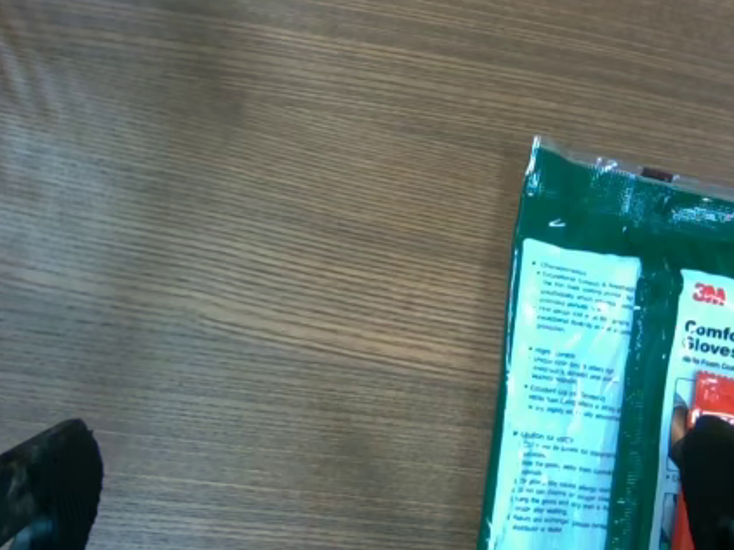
**Question:** Along the approach direction, how far must the gripper still advance to reach the green packet at (649, 284)? (in metres)
**Answer:** 0.138

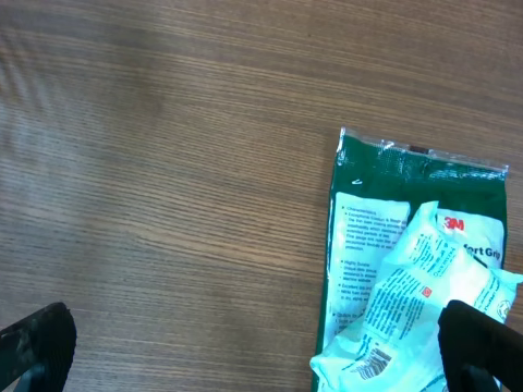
**Question:** Along the approach direction, how far must the gripper still advance to reach the green packet at (392, 175)? (in metres)
**Answer:** 0.157

